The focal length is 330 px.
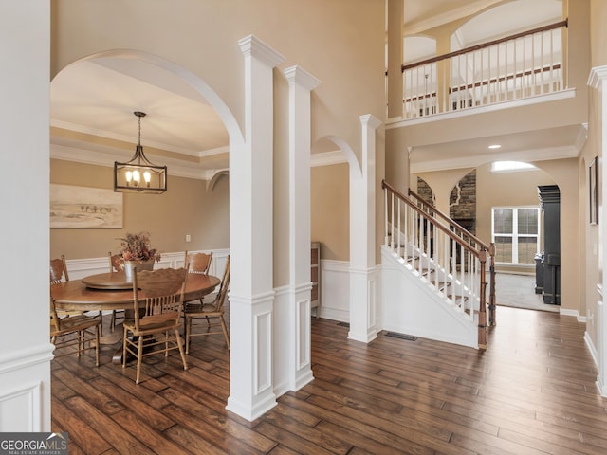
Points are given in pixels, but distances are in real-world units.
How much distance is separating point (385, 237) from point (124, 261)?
10.8 feet

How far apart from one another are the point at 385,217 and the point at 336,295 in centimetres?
148

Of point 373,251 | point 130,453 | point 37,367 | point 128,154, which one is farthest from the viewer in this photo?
point 128,154

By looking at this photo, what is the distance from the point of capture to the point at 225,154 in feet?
19.5

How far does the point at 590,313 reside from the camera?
382 centimetres

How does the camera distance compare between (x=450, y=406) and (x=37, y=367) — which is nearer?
(x=37, y=367)

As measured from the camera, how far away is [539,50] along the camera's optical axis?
20.9 feet

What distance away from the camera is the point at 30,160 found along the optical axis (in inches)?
55.4

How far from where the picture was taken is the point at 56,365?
132 inches

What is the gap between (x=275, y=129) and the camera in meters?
2.73

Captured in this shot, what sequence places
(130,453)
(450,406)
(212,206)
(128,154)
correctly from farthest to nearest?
(212,206), (128,154), (450,406), (130,453)

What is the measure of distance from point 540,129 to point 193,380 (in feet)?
15.7

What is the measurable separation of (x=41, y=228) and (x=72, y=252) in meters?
4.39

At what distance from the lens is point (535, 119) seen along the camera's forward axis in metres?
4.06

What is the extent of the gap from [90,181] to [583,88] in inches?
270

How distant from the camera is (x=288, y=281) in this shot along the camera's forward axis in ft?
9.38

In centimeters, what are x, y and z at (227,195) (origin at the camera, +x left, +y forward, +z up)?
(176, 765, 73)

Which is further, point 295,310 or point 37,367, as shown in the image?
point 295,310

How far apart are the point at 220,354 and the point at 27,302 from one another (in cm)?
250

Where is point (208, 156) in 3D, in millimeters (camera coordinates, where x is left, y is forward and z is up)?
(1801, 6258, 1335)

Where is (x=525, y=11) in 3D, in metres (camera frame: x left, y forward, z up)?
(-3.96, 5.90, 3.84)

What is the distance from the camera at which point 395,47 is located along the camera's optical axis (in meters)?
5.20
